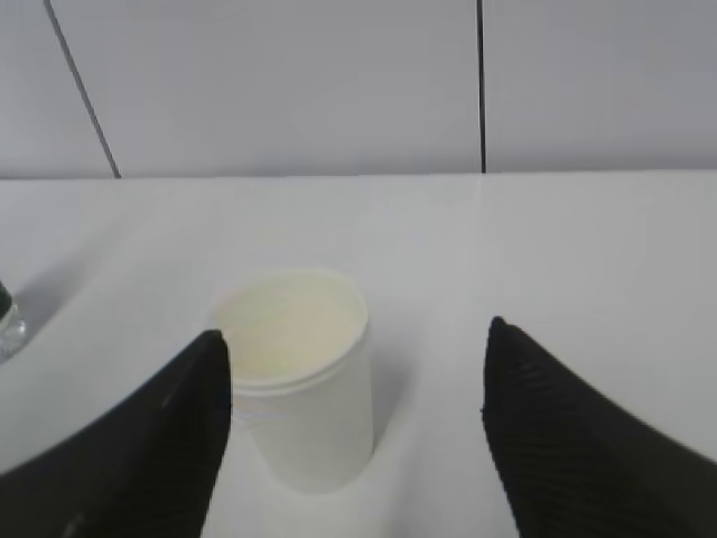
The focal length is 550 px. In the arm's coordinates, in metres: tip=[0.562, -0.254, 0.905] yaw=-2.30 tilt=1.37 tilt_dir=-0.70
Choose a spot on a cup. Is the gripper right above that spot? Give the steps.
Cup: pixel (298, 380)
Where the gripper would land: below the image
Error right in the image ≈ -0.029 m
Error up in the image ≈ 0.057 m
Image right, in the arm's axes = (cos(yaw), sin(yaw)) = (cos(-2.30), sin(-2.30)) = (-0.666, -0.746)
Image up, in the arm's axes = (-sin(yaw), cos(yaw)) = (0.746, -0.666)
Move = error right × image right + error up × image up = -0.029 × (-0.666, -0.746) + 0.057 × (0.746, -0.666) = (0.062, -0.016) m
Goal = tip + move = (0.562, -0.254) + (0.062, -0.016) = (0.624, -0.270) m
Distance to move = √(0.062² + (-0.016)²) = 0.064 m
Lined up (within 0.02 m)? 0.064 ≥ 0.02, so no
